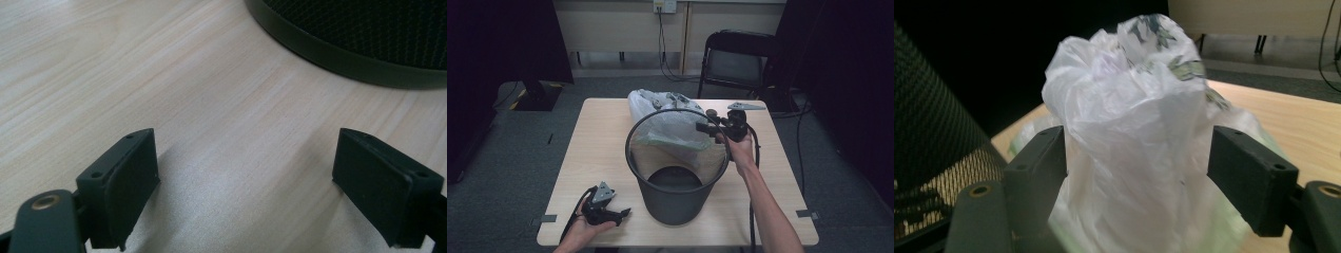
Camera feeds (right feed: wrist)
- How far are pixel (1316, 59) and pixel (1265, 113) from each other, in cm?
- 147.3 cm
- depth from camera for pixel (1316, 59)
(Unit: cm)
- 137.4 cm
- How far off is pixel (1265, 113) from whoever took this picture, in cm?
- 34.3 cm
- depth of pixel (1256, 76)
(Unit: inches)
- 56.9 in
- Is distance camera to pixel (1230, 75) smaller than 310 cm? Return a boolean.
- true
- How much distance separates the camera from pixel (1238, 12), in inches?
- 52.7 in
